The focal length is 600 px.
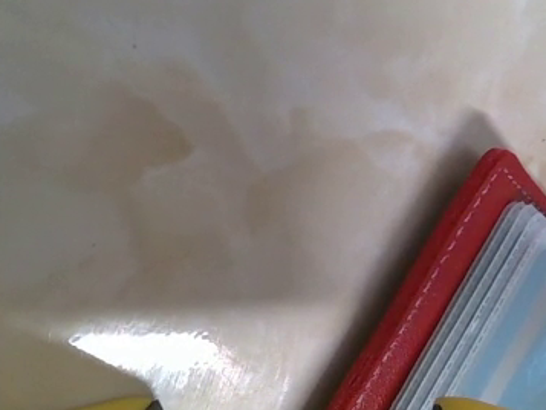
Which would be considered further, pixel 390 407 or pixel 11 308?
pixel 390 407

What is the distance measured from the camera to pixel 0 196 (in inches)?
2.74

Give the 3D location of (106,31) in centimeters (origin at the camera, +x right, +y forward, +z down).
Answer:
(-1.9, 7.0, -2.0)

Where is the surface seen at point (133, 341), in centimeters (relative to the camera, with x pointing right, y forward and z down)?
(-2.0, 8.7, 2.0)

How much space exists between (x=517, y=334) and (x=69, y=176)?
0.095m

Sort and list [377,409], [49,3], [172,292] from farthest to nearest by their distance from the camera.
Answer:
[377,409], [172,292], [49,3]

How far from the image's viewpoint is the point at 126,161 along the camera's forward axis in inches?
3.02

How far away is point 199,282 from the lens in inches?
3.52

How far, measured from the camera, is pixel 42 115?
69 mm

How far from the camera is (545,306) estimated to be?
0.125 meters

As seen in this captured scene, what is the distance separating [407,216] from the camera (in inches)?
4.36

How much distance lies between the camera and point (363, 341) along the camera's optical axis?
4.58 inches

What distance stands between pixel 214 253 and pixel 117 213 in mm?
17

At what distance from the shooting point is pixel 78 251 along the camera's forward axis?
0.077m

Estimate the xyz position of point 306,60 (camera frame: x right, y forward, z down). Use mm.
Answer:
(5, 87, -21)

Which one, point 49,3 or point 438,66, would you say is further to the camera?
point 438,66

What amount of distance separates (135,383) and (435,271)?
0.183 ft

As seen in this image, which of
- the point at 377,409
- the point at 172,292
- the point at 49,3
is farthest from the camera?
the point at 377,409

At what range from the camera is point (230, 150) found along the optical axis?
8.5 cm

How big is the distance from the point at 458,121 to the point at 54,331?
3.01 inches

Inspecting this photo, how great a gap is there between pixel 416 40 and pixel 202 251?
0.048 meters

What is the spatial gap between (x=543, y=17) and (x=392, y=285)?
59 mm

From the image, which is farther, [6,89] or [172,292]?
[172,292]
